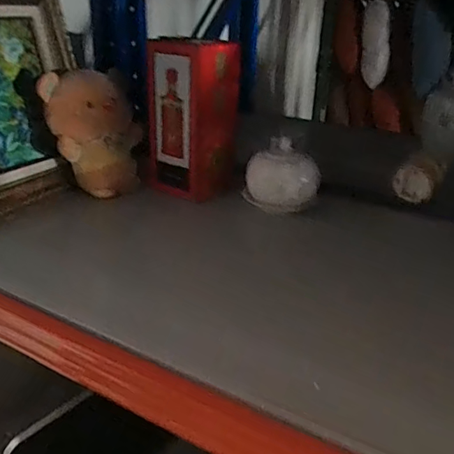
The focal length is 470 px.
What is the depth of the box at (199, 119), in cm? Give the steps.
Endpoints: (193, 39), (193, 200)
True size: about 30.8 cm
Size in pixels = 200 - 39 = 161 px
Distance from the camera = focal length * true size / size in pixels = 470 * 30.8 / 161 = 89.9 cm
